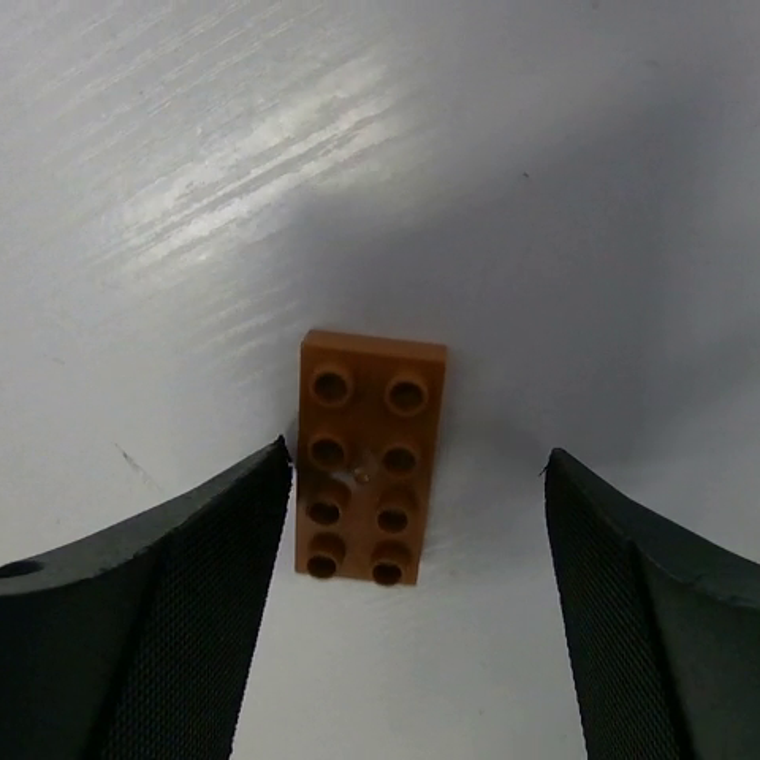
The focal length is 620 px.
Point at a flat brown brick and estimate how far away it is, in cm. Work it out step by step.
Pixel: (371, 458)
Edges: (296, 451), (434, 467)
Apparent size = √((434 - 296)² + (467 - 451)²) = 139 px
Physical size ≈ 3.2 cm
Depth = focal length · physical size / apparent size = 620 · 3.2 / 139 = 14.3 cm
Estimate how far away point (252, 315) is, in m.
0.14
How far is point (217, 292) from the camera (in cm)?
13.6
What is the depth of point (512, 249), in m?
0.13
